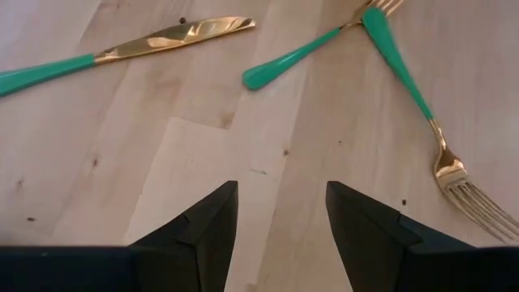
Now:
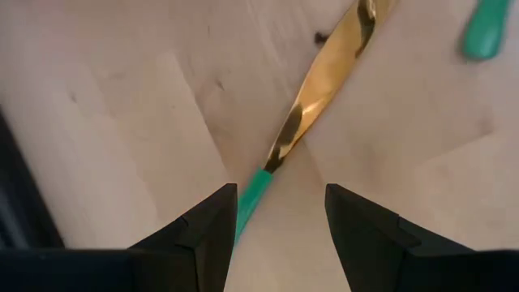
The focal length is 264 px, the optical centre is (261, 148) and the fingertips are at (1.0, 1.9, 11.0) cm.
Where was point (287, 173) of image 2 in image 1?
[103, 69]
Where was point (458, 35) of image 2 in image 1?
[245, 70]
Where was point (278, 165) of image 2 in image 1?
[104, 63]
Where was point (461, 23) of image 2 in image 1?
[252, 66]
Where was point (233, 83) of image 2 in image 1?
[124, 10]
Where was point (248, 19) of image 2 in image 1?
out of view
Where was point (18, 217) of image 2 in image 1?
out of view
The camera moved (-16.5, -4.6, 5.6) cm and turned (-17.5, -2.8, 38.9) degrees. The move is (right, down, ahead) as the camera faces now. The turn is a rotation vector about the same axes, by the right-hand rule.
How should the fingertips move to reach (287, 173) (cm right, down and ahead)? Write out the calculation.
In image 1: (103, 69)
Lens distortion: small
With the camera's turn undone = (103, 69) rotated by (17.5, 2.8, -38.9) degrees = (67, 107)
Shift in x = 67 - 287 = -220 px
Pixels from centre = 67 - 261 = -194 px
Depth = (focal length * move right - pixels from centre * move ahead) / shift = (264 * (-16.5) - (-194) * 5.6) / (-220) = (-4356 - (-1086.4)) / (-220) = -3269.6 / (-220) = 14.9 cm
Right of the camera = (x - centre x) * depth / focal length = (287 - 261) * 14.9 / 264 = 1.5 cm
Down from the camera = (y - centre y) * depth / focal length = (173 - 148) * 14.9 / 264 = 1.4 cm
Offset = (right, down, depth) - fingertips = (1.5, 1.4, 14.9) - (1.0, 1.9, 11.0) = (0.5, -0.5, 3.9) cm
Between the fingers? no
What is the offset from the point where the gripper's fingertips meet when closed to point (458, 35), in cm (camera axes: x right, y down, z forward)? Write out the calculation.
In image 1: (245, 70)
Lens distortion: small
With the camera's turn undone = (245, 70) rotated by (17.5, 2.8, -38.9) degrees = (176, 7)
Shift in x = 176 - 458 = -282 px
Pixels from centre = 176 - 261 = -85 px
Depth = (focal length * move right - pixels from centre * move ahead) / shift = (264 * (-16.5) - (-85) * 5.6) / (-282) = (-4356 - (-476)) / (-282) = -3880 / (-282) = 13.8 cm
Right of the camera ~ 10.5 cm
Down from the camera ~ -6.0 cm
Offset = (right, down, depth) - fingertips = (10.5, -6.0, 13.8) - (1.0, 1.9, 11.0) = (9.5, -7.9, 2.8) cm
Between the fingers? no
